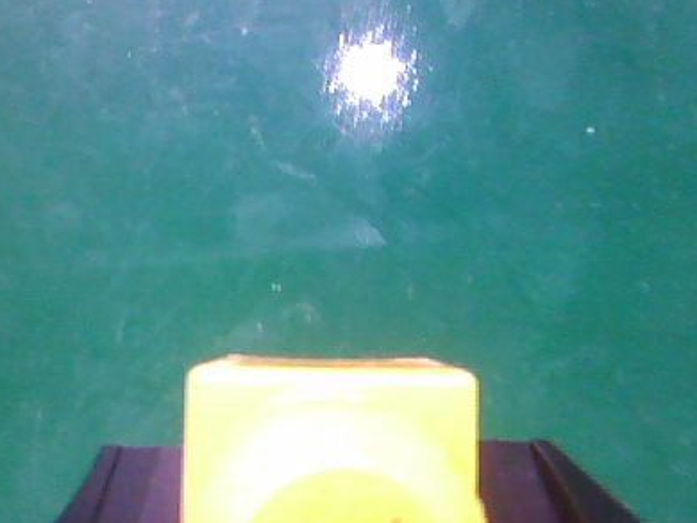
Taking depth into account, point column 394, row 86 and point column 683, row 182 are 7 cm apart.
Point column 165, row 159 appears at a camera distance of 21 cm.
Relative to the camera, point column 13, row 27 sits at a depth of 21 cm.
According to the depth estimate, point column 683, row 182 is 22 cm from the camera.
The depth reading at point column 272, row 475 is 9 cm.
